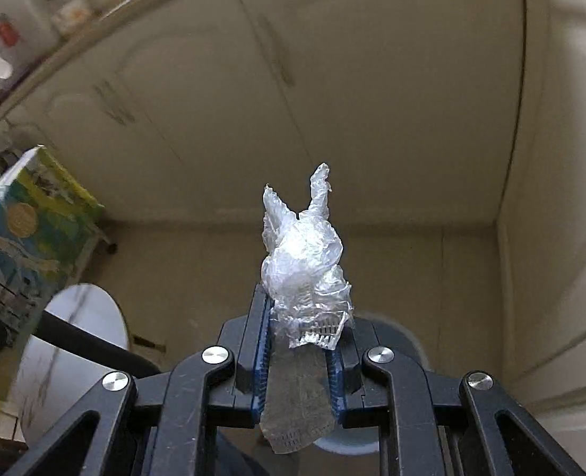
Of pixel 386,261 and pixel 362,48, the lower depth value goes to pixel 362,48.
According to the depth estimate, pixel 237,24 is 426 millimetres from the camera.
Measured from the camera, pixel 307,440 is 105 millimetres away.
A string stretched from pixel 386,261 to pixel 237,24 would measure 659 millimetres.
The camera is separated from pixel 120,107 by 644 millimetres.
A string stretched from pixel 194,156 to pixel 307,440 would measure 739 millimetres.
